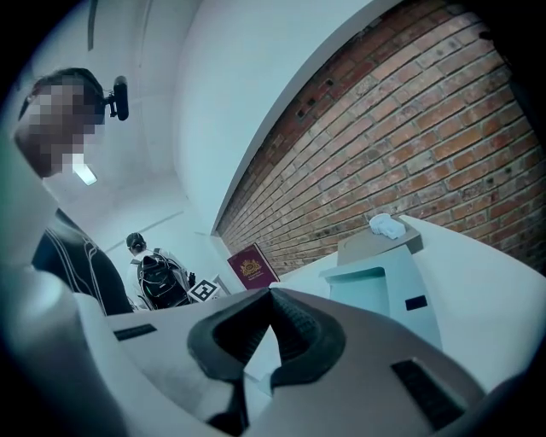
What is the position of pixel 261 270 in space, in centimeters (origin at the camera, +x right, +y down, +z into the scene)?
(-5.2, 22.4, 53.3)

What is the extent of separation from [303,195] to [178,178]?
2734 millimetres

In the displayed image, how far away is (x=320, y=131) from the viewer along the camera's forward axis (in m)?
0.495

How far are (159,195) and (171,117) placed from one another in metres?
1.430

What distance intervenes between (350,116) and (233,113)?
24.15 inches

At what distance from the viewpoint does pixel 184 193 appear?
2249 mm

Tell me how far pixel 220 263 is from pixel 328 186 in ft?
7.207

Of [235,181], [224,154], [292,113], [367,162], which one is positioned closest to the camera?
[367,162]

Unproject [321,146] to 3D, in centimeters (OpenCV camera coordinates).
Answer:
(21.7, -33.3, 52.5)

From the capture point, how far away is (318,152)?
21.49 inches

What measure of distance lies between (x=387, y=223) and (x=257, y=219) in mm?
980

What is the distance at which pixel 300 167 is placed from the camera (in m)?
0.648

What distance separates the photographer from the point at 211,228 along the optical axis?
1.906 m

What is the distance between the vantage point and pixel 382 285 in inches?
8.76

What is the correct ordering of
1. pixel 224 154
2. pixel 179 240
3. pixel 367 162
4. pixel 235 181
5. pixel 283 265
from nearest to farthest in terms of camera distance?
pixel 367 162 → pixel 224 154 → pixel 235 181 → pixel 283 265 → pixel 179 240

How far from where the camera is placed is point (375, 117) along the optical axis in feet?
1.059

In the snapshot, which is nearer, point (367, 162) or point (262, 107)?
point (367, 162)

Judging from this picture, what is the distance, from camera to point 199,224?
220.6 centimetres

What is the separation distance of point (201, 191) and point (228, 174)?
2.768 ft

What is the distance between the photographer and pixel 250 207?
1147 mm

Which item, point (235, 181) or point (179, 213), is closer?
point (235, 181)

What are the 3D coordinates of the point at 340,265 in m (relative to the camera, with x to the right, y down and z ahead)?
(0.192, 0.131, 0.333)

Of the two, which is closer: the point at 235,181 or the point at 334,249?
the point at 334,249
